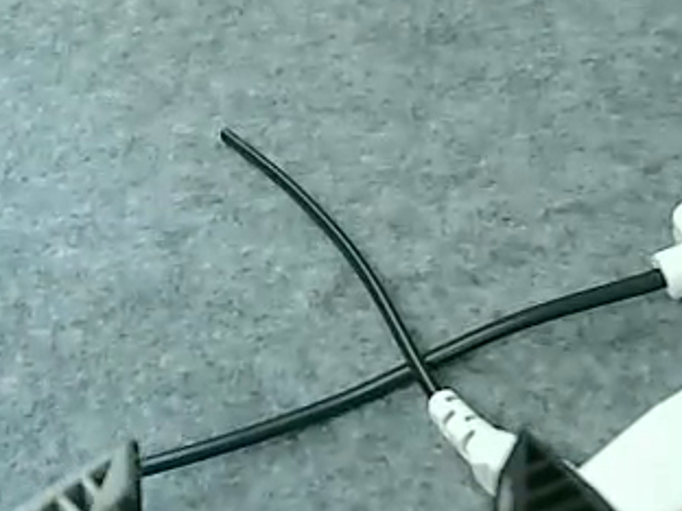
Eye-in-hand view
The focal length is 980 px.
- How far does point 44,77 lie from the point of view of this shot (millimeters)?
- 364 mm.
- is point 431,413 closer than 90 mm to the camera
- Nope.
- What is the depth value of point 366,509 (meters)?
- 0.222 m.
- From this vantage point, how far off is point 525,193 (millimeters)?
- 270 mm.
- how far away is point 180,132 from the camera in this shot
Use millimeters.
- 323 mm.
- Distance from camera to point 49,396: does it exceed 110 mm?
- Yep.
